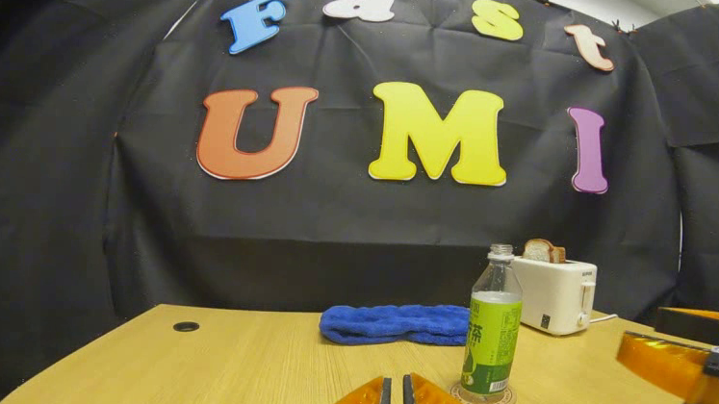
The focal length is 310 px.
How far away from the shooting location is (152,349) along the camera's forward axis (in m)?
0.351

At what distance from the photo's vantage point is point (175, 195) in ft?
2.158

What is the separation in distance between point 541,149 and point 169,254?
988 millimetres

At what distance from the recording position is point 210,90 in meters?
0.738

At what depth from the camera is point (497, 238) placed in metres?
0.671

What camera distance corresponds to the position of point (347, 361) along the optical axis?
1.280 feet

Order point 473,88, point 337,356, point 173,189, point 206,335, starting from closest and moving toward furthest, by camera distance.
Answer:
1. point 337,356
2. point 206,335
3. point 173,189
4. point 473,88

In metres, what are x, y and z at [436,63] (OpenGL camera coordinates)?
(0.196, 0.446, -0.761)

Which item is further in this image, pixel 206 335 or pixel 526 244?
pixel 526 244

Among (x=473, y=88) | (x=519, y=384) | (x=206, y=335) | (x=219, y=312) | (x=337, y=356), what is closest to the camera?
(x=519, y=384)

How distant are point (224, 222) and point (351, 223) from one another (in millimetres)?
294

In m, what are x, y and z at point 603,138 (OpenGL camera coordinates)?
(0.730, 0.270, -0.714)

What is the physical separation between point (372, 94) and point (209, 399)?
771mm

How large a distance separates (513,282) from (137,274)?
0.822 meters

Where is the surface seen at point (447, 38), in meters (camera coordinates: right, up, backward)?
(0.236, 0.572, -0.782)

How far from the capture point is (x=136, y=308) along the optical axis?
0.602 m

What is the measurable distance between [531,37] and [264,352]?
1.228 meters

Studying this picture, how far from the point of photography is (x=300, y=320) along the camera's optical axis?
1.889 feet

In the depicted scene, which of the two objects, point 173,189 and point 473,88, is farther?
point 473,88

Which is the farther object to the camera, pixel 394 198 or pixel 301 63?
pixel 301 63

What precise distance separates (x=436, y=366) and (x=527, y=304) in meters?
0.277

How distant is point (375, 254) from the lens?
0.662m

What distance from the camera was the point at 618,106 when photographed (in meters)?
0.724
